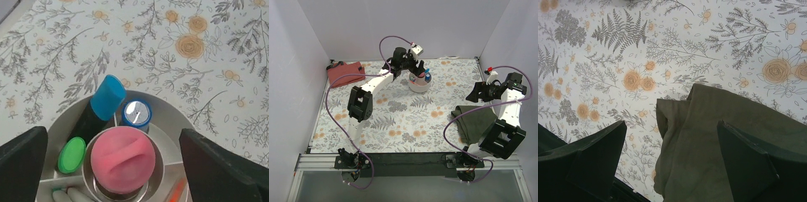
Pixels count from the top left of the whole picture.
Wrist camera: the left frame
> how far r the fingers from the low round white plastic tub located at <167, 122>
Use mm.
141
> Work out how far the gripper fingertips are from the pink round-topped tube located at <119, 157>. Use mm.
28
